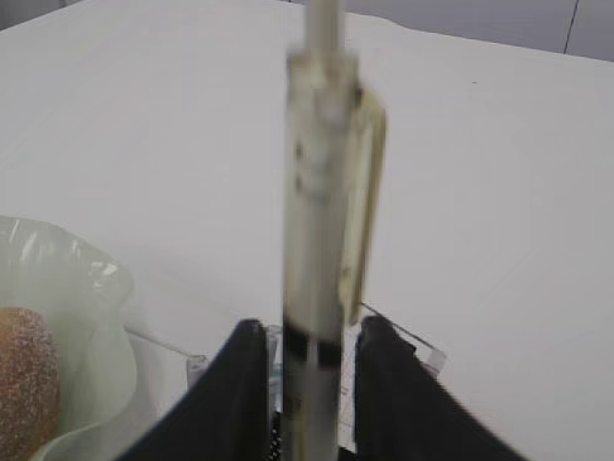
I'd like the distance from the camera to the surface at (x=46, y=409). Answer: 11.0 inches
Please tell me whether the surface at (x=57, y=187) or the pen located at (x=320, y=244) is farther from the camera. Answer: the surface at (x=57, y=187)
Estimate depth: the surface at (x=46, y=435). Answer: 11.0 inches
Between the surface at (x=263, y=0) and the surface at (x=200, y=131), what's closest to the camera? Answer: the surface at (x=200, y=131)
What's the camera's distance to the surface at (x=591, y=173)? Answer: 19.9 inches
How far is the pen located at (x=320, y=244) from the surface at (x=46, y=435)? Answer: 9.1 inches
